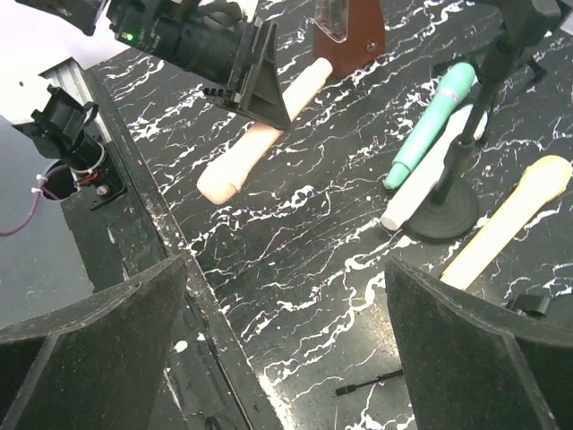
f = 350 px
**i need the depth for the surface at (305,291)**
18.2 in, roughly.

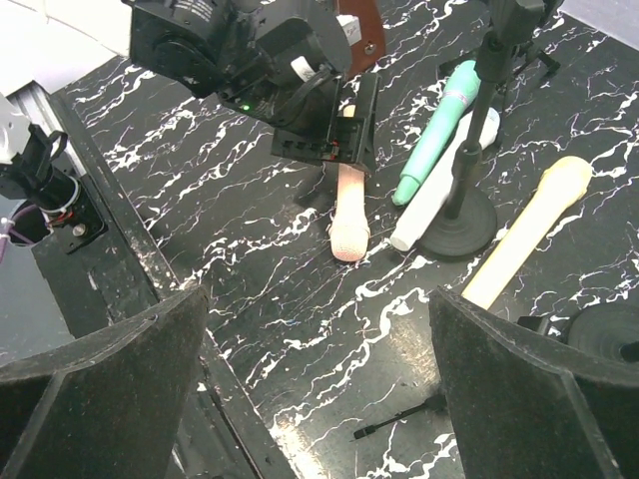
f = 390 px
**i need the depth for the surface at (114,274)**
21.3 in, roughly.

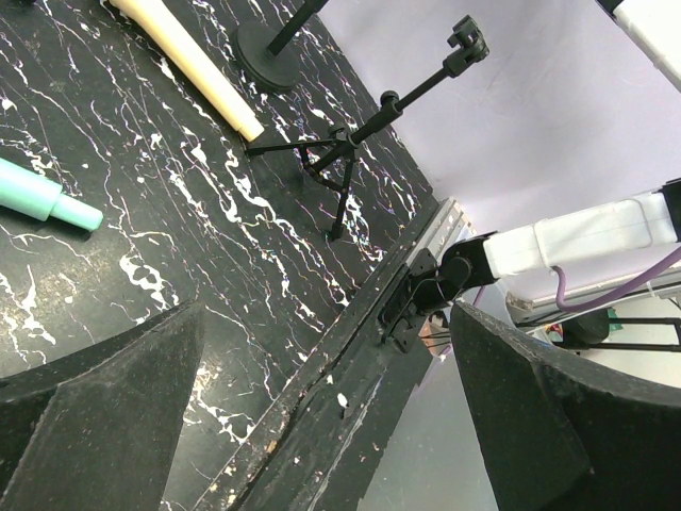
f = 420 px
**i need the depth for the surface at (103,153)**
15.4 in, roughly.

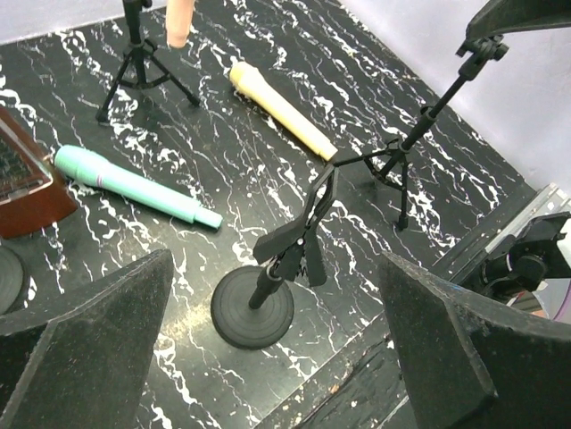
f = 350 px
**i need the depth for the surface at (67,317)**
3.1 in, roughly.

